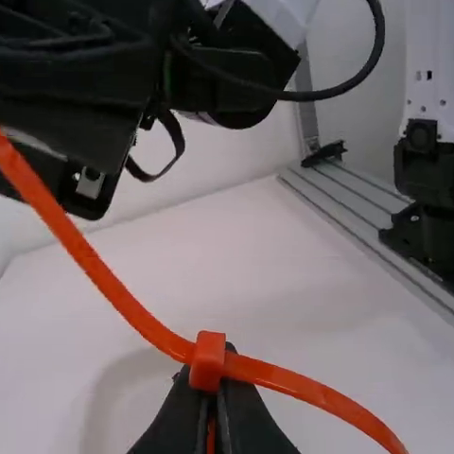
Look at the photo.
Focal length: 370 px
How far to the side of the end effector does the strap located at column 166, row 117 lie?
Left by 2.2 centimeters.
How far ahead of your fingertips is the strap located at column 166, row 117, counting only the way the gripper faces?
11.2 centimeters.
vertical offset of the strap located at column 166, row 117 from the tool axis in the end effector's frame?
Up by 4.4 centimeters.
